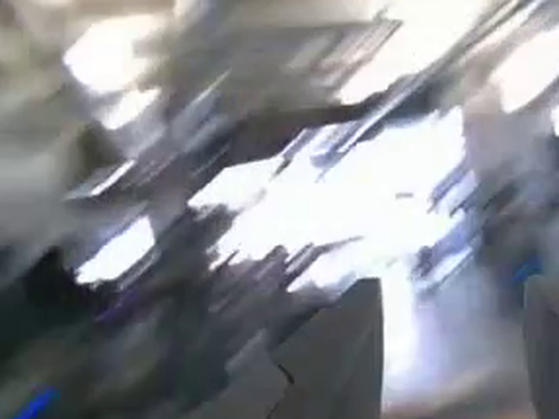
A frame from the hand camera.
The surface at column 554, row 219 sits 2.98 m from the camera.
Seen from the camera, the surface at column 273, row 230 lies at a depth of 3.17 m.
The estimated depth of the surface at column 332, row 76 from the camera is 3.17 m.
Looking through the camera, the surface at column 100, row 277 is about 3.22 m away.
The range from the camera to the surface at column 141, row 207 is 3.23 m.
